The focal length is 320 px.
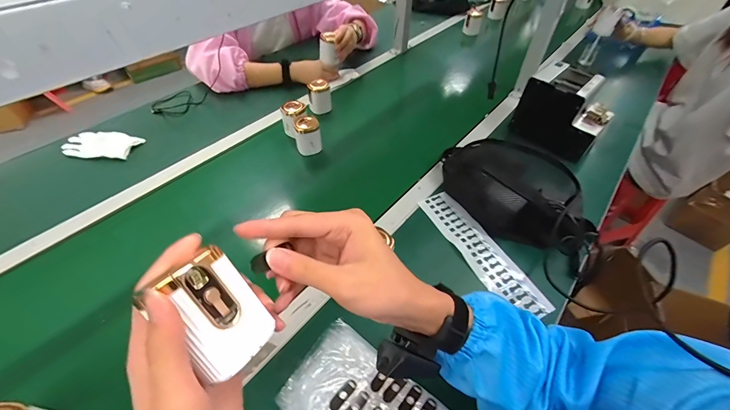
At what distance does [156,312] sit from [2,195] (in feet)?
2.82

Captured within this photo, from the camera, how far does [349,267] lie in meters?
0.25

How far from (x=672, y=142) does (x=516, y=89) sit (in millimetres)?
472

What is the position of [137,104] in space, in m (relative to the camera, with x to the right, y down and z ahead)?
(-0.656, -0.291, 0.934)

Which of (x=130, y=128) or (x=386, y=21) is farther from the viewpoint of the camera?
(x=386, y=21)

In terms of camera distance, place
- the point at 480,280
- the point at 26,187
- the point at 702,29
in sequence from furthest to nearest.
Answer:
the point at 702,29 > the point at 26,187 > the point at 480,280

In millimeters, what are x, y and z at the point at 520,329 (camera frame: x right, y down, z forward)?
(153, 123, 316)

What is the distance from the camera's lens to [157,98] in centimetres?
94.3

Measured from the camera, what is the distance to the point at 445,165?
2.242 feet

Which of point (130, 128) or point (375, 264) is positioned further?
point (130, 128)

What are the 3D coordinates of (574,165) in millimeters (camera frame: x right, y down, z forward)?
(514, -96, 788)

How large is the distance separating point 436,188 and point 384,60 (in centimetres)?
69.6

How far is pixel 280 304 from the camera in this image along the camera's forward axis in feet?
0.84

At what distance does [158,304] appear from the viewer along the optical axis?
17.2 centimetres

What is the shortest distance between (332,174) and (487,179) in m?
0.36

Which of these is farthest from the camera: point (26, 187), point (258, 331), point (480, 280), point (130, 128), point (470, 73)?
point (470, 73)

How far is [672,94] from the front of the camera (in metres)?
1.01

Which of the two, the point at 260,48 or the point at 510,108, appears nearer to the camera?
the point at 510,108

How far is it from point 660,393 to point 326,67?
3.172ft

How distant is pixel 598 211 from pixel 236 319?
1457 millimetres

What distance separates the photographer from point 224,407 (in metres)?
0.22

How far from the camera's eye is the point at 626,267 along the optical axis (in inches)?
45.97

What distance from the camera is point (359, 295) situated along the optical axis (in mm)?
245
